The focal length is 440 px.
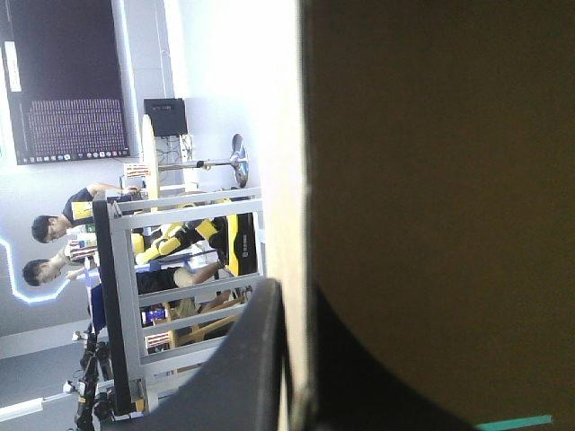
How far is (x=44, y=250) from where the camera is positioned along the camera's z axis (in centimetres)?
435.1

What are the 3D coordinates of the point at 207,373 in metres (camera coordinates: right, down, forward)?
(-0.013, 0.030, 0.074)

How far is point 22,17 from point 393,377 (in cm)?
492.8

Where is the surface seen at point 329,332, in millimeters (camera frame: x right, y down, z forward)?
(9, 27, 87)

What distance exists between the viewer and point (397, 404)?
6.3 centimetres

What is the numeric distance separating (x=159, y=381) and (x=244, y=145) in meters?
1.631

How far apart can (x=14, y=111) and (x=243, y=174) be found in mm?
2560

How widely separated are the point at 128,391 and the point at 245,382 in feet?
5.816

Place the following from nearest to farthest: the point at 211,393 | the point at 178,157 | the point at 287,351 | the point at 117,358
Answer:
the point at 211,393
the point at 287,351
the point at 117,358
the point at 178,157

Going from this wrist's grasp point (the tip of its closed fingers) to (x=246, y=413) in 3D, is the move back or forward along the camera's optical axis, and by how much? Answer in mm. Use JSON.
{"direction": "back", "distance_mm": 59}

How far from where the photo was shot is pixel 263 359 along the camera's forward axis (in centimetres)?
7.8

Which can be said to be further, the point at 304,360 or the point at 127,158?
the point at 127,158

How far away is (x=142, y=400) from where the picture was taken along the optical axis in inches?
65.47

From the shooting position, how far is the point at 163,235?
328.6cm

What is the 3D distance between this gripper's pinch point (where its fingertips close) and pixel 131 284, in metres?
1.555

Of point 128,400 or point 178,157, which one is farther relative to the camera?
point 178,157

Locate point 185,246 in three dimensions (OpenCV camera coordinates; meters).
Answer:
(-0.737, 0.398, 3.329)

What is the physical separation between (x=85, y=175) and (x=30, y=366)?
1822 mm

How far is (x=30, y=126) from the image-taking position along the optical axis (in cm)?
421.3

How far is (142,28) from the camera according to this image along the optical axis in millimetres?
4276

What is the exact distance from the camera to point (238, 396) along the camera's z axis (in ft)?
0.218

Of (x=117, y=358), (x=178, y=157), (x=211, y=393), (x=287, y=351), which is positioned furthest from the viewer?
(x=178, y=157)

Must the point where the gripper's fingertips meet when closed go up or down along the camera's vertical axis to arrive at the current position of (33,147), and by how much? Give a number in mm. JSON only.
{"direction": "up", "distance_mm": 465}

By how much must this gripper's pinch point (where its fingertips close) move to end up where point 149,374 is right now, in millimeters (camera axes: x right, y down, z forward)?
(-504, 649, 1556)

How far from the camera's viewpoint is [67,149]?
431.2cm

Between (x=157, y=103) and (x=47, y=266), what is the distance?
167.5 centimetres

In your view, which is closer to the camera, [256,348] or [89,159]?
[256,348]
